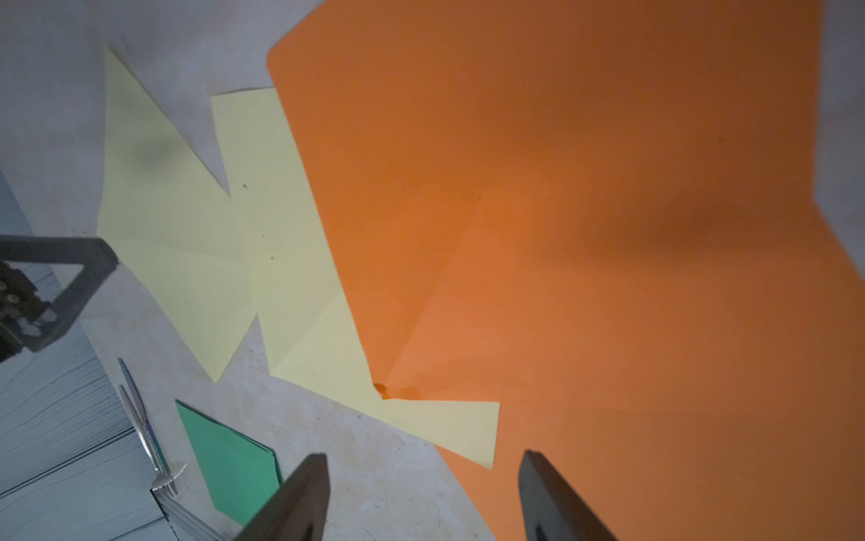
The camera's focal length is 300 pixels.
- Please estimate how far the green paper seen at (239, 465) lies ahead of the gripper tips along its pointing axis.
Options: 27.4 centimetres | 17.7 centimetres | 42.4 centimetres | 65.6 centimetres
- 17.7 centimetres
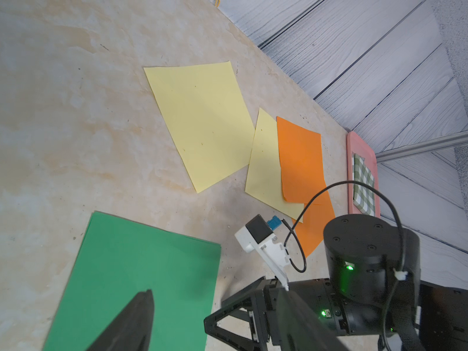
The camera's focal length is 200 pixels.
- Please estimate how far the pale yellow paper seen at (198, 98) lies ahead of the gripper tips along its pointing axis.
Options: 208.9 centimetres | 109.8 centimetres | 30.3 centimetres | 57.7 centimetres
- 30.3 centimetres
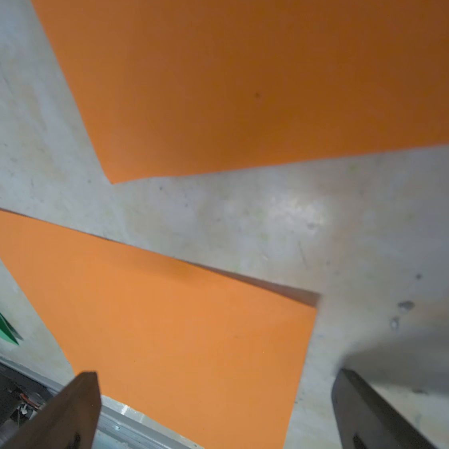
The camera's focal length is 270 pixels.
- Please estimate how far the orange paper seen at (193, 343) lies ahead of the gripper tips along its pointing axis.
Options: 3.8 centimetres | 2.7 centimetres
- 2.7 centimetres
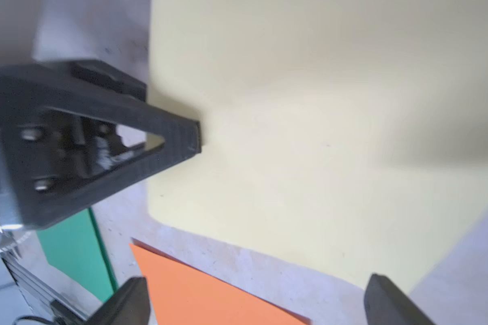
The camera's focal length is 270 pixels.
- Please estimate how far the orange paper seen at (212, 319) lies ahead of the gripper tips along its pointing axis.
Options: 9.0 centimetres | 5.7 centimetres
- 9.0 centimetres
